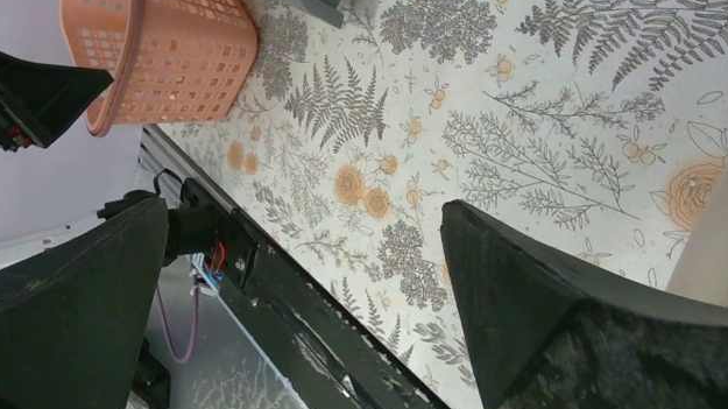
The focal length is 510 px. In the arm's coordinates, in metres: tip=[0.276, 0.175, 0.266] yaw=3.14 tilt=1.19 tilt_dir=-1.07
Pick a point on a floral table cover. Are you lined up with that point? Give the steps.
Floral table cover: pixel (536, 82)
Where the gripper would land if lowered vertically: (628, 190)
Gap right in the image ≈ -0.055 m
Gap up in the image ≈ 0.077 m
Image right, in the arm's axes = (cos(yaw), sin(yaw)) = (cos(3.14), sin(3.14)) = (-1.000, 0.002)
Image up, in the arm's axes = (-sin(yaw), cos(yaw)) = (-0.002, -1.000)
Move = gap right * image right + gap up * image up = -0.055 * (-1.000, 0.002) + 0.077 * (-0.002, -1.000) = (0.055, -0.077) m
Target = tip + move = (0.276, 0.175) + (0.055, -0.077) = (0.331, 0.098) m
Length of the move = sqrt(0.055^2 + (-0.077)^2) = 0.095 m
Lined up (within 0.02 m)? 0.095 >= 0.02, so no
